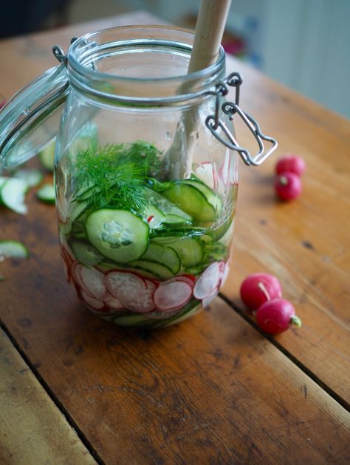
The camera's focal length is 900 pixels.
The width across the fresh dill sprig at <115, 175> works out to 5 centimeters.
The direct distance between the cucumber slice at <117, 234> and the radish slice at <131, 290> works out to 4 centimeters.
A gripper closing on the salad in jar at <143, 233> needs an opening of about 11 centimeters.
